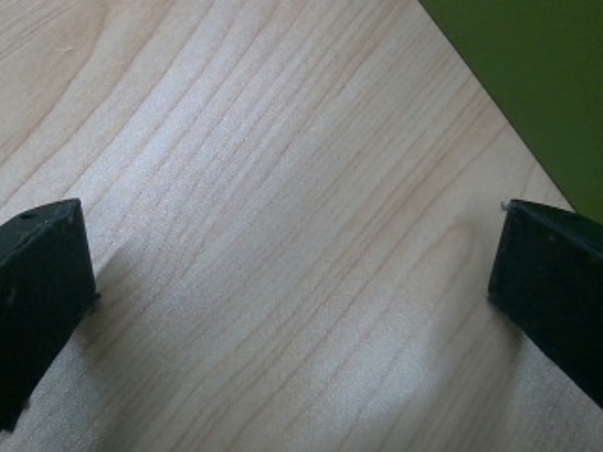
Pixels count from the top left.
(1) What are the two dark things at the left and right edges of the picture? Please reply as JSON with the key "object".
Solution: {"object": "gripper fingers"}
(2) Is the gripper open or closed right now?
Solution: It's open
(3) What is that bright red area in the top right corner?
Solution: The area in the top right corner is green, not red, and it looks like a flat panel or surface with a straight edge.
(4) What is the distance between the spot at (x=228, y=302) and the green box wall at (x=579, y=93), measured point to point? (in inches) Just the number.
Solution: 3.5
